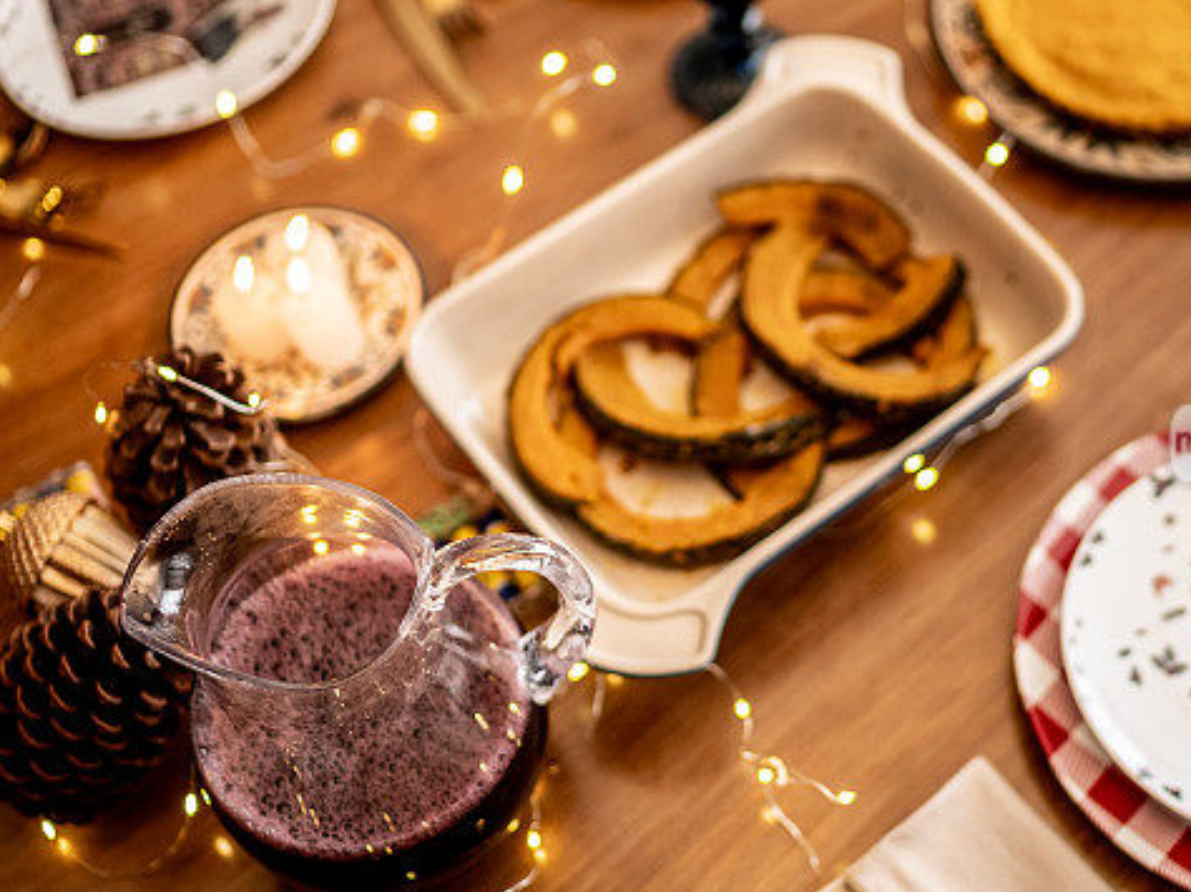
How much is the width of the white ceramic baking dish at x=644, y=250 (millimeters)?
198 mm.
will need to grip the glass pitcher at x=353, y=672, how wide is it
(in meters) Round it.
0.19 m.
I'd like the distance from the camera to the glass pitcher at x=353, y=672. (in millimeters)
905 mm.
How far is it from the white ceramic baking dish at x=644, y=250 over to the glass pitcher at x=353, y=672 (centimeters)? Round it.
35 cm.
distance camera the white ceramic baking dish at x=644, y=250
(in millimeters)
1174 mm.
